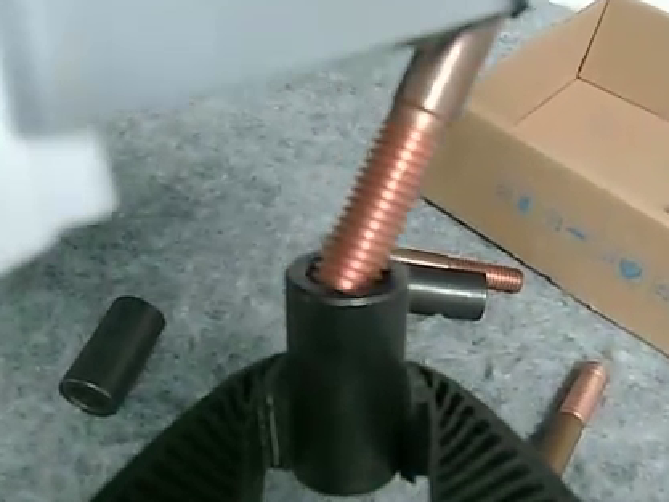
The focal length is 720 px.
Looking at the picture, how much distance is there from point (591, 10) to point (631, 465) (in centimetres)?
21.8

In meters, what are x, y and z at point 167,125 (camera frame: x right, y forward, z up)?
(-0.073, 0.323, 0.055)

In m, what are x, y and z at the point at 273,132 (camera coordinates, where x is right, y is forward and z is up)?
(-0.027, 0.327, 0.053)

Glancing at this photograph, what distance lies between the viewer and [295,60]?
64mm

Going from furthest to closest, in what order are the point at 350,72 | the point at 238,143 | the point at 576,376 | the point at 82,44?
1. the point at 350,72
2. the point at 238,143
3. the point at 576,376
4. the point at 82,44

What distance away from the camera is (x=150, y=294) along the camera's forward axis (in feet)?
0.839

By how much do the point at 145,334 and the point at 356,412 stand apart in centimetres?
13.8

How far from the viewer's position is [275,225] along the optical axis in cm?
28.5

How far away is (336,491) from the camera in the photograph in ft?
0.377

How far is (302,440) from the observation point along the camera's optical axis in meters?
0.114

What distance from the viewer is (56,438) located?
216 millimetres

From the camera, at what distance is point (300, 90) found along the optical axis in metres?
0.353

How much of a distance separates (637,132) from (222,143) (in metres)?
0.201

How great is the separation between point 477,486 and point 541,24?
38.7cm

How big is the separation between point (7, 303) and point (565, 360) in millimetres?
190

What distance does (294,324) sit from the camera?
10.8 cm

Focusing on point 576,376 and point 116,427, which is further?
point 576,376

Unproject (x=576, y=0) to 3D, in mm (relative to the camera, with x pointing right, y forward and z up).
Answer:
(152, 444, 158)

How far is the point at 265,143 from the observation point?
1.053 feet

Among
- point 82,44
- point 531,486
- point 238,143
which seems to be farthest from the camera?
point 238,143

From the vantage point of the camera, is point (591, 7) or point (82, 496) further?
point (591, 7)
